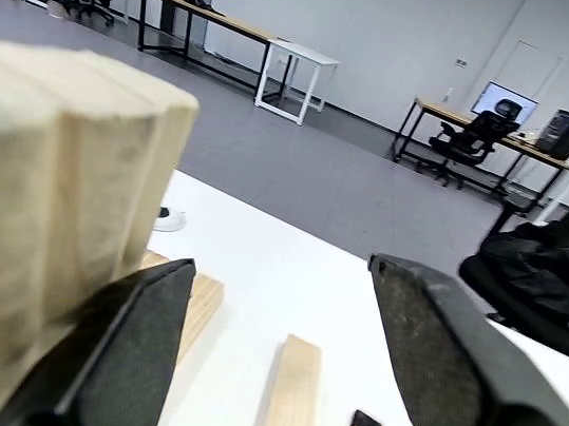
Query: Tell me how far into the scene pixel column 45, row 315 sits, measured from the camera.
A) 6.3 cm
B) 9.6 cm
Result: A) 6.3 cm
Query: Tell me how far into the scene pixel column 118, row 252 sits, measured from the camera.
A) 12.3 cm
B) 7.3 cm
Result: B) 7.3 cm
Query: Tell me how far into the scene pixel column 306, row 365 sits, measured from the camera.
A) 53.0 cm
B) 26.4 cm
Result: B) 26.4 cm
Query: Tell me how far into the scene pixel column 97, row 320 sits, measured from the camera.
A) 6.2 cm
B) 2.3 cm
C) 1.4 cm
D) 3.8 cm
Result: A) 6.2 cm
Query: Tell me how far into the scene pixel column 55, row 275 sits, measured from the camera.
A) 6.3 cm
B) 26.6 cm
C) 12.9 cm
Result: A) 6.3 cm
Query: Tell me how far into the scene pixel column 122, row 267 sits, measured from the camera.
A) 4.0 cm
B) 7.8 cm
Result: B) 7.8 cm
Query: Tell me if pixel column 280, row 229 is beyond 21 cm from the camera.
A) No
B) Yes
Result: B) Yes
